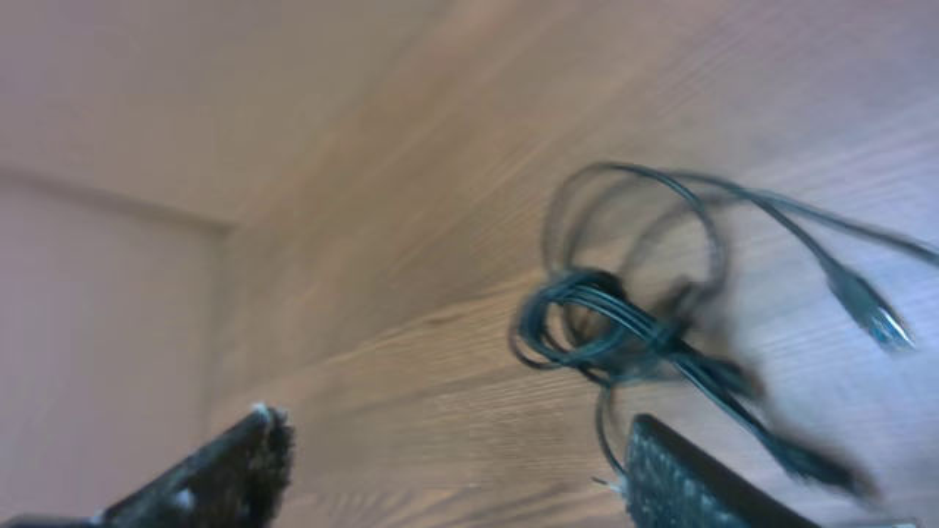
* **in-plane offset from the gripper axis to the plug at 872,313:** Right by 0.202 m, then down by 0.049 m.
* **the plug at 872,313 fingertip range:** 0.246 m.
